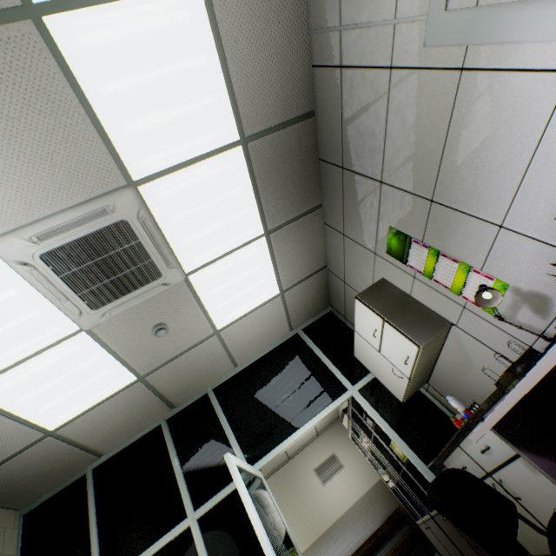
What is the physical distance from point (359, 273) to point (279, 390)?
1.94 metres

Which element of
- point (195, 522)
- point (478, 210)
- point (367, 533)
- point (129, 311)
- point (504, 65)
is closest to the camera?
point (504, 65)

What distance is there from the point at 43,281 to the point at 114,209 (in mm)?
769

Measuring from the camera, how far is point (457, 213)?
1972mm

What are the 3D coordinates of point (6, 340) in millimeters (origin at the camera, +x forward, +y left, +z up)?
(2270, 2216, -514)

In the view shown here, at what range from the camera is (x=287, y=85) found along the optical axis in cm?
241

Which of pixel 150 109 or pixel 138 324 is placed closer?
pixel 150 109

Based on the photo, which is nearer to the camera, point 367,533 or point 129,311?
point 129,311

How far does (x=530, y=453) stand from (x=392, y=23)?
2.67 metres

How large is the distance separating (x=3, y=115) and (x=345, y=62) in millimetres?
2294

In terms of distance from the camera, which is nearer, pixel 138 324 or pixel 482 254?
pixel 482 254

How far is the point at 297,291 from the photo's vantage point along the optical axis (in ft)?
13.1

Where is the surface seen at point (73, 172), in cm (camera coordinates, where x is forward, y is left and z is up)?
(194, 143, 74)

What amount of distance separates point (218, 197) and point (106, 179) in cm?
90

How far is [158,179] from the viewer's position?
88.7 inches

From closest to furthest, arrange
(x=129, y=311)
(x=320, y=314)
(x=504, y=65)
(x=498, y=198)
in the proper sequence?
(x=504, y=65) → (x=498, y=198) → (x=129, y=311) → (x=320, y=314)

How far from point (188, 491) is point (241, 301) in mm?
2244

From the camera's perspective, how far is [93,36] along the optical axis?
1.66 meters

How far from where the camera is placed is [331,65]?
7.41 ft

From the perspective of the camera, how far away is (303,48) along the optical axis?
232 centimetres

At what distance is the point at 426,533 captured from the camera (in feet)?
14.2

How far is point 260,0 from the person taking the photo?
2.00 meters

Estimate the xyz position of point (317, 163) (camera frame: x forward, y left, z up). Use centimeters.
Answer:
(302, -43, 124)
